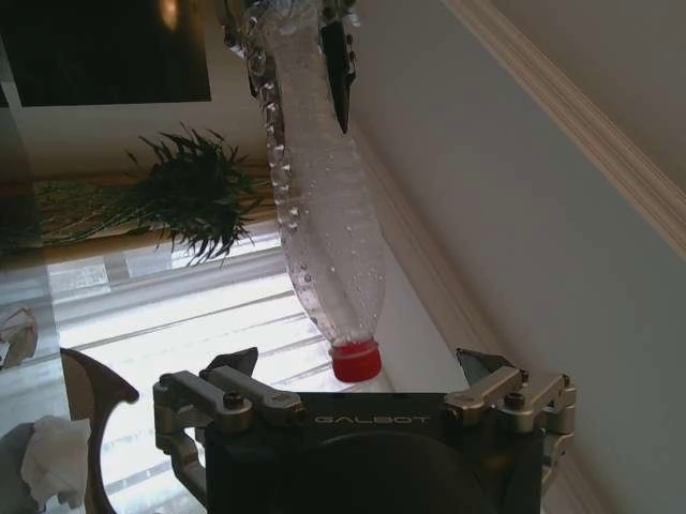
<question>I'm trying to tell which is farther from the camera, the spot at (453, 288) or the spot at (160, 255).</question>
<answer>The spot at (160, 255).</answer>
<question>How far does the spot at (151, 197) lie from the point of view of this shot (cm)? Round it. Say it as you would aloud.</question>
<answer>Two hundred two centimetres.</answer>
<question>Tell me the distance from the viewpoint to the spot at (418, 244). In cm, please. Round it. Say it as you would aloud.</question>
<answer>Two hundred twenty-five centimetres.</answer>
